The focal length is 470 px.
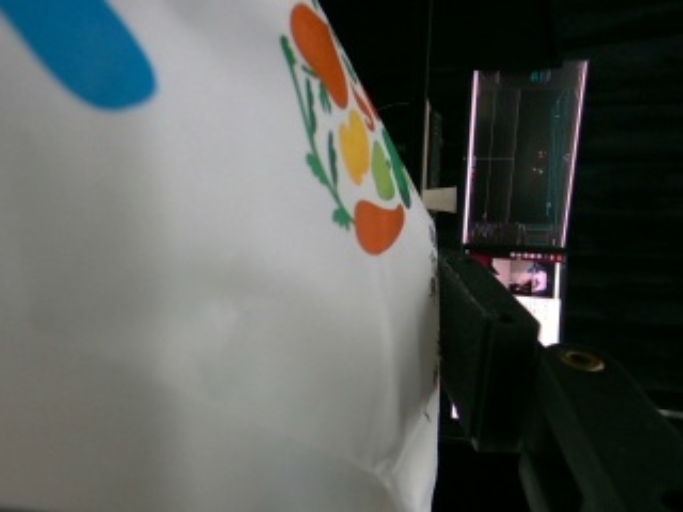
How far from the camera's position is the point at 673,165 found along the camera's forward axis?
1.897m

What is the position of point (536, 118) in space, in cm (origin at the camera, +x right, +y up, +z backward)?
(68.4, 48.4, -166.2)

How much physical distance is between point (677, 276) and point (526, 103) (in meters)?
1.073

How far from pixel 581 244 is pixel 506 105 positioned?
785mm

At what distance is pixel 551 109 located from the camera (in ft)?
5.371

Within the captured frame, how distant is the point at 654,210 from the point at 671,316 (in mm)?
503

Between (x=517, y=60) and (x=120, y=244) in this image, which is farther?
(x=517, y=60)

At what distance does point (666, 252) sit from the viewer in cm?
201.7

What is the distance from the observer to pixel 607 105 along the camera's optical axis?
6.130ft

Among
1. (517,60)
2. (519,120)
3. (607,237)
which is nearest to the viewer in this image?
(517,60)

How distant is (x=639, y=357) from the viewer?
7.227 feet

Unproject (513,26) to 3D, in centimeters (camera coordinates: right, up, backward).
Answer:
(38.7, 52.0, -106.5)

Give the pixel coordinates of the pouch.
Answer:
(131, 265)

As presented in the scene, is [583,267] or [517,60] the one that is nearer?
[517,60]

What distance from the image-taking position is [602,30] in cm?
177.6

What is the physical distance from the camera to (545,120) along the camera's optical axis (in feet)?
5.433

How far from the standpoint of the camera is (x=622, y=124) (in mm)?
1883

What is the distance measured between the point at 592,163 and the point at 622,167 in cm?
11.4
